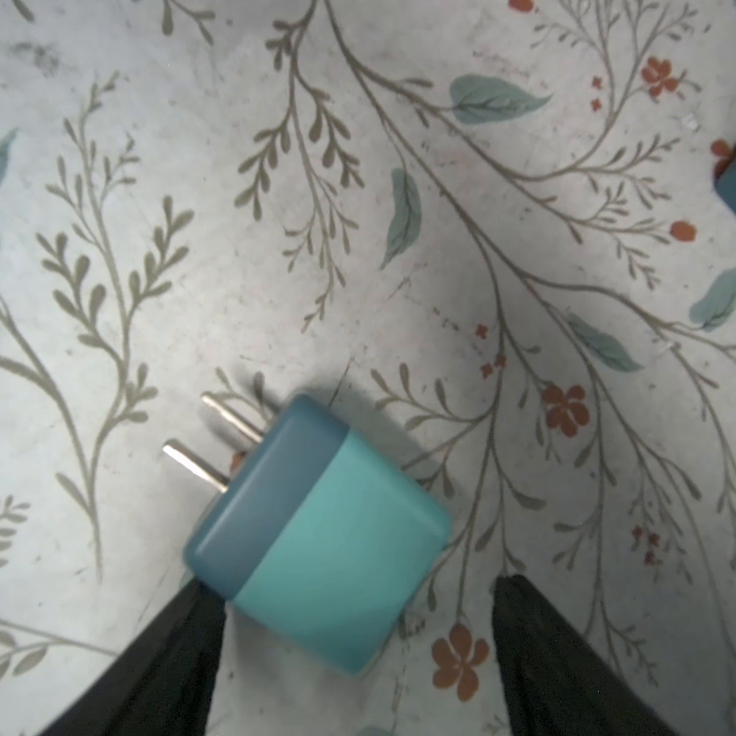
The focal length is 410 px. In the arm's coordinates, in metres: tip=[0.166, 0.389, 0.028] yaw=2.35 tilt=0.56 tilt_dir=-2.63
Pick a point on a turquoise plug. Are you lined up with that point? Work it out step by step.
Turquoise plug: at (322, 535)
Where the gripper would land: (369, 598)
Offset right in the image ≈ -0.011 m
Offset up in the image ≈ 0.016 m
Image right, in the arm's axes = (cos(yaw), sin(yaw)) = (cos(2.35), sin(2.35)) = (-0.703, 0.711)
Image up, in the arm's axes = (-sin(yaw), cos(yaw)) = (-0.711, -0.703)
Move = offset right × image right + offset up × image up = -0.011 × (-0.703, 0.711) + 0.016 × (-0.711, -0.703) = (-0.004, -0.019) m
New position = tip + move = (0.166, 0.389) + (-0.004, -0.019) = (0.162, 0.370) m
Length of the move = √((-0.004)² + (-0.019)²) = 0.019 m
Lined up (within 0.02 m)? 0.019 < 0.02, so yes
